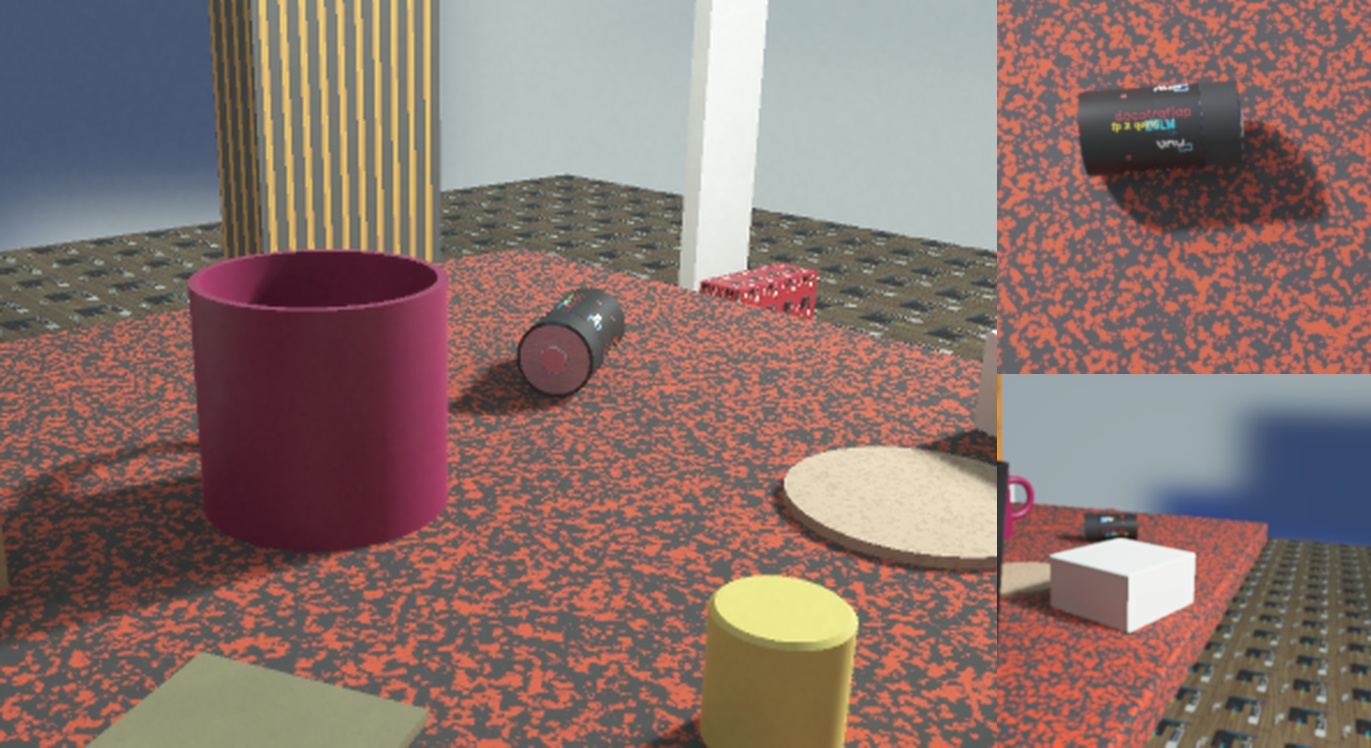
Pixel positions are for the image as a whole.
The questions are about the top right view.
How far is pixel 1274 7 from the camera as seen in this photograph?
0.41 metres

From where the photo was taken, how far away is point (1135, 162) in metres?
0.36

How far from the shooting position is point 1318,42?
15.74 inches

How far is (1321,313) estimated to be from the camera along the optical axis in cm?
36.2

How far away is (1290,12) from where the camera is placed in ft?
1.33

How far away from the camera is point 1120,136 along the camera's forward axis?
359mm
